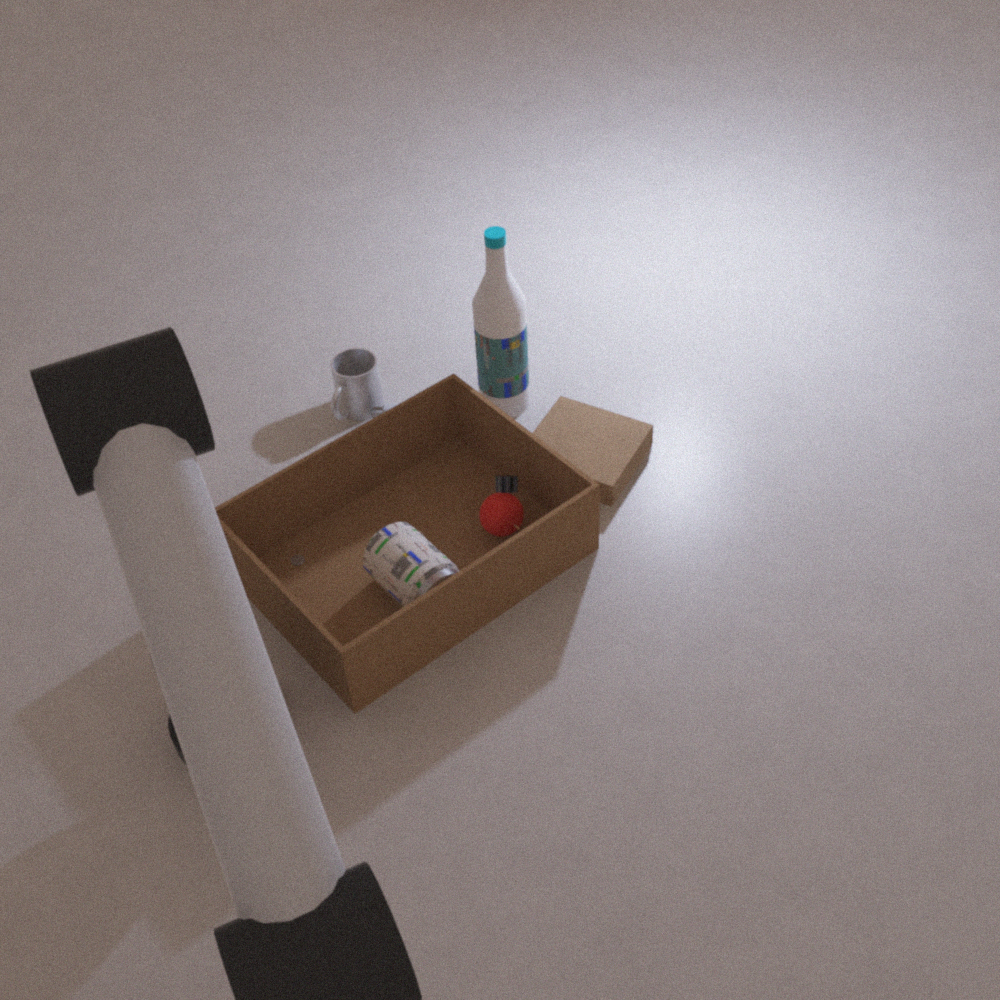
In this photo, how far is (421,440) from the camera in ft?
5.848

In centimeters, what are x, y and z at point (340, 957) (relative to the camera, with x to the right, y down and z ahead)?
(-10.5, 30.0, 82.4)

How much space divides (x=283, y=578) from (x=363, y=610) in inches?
4.94

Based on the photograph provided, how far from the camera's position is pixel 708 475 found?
1764mm

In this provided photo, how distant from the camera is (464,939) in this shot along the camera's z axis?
1306mm

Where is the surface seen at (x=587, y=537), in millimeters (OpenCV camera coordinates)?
(115, 49, 1643)

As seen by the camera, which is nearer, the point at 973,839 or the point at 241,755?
the point at 241,755

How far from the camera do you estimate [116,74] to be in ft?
8.839

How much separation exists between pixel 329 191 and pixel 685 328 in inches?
29.83

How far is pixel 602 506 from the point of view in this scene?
5.681 feet

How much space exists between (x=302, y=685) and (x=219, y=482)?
1.295ft

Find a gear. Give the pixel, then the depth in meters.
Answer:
[506,483], 1.666 meters

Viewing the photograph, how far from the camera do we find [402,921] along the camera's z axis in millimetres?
1323

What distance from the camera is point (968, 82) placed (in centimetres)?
250.1

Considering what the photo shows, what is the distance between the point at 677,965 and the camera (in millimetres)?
1276

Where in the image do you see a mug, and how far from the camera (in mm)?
[355,384], 1827 mm

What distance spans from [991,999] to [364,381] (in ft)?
3.679

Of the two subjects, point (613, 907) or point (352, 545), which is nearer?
point (613, 907)

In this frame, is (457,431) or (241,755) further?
(457,431)
